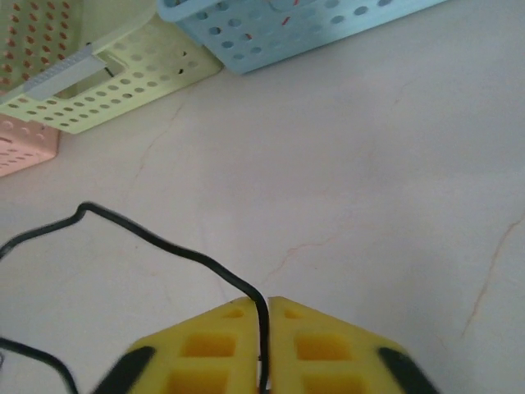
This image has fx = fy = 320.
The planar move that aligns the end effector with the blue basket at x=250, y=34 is 0.010 m to the left and 0.073 m up.
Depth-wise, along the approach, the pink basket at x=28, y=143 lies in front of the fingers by 0.245 m.
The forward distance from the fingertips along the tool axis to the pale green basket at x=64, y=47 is 0.330 m.
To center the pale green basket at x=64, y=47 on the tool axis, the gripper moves 0.228 m to the left and 0.061 m up.
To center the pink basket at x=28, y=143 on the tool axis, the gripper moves 0.242 m to the left and 0.025 m down.
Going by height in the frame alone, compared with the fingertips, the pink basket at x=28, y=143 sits higher.
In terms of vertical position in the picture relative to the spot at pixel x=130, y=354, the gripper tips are further up.
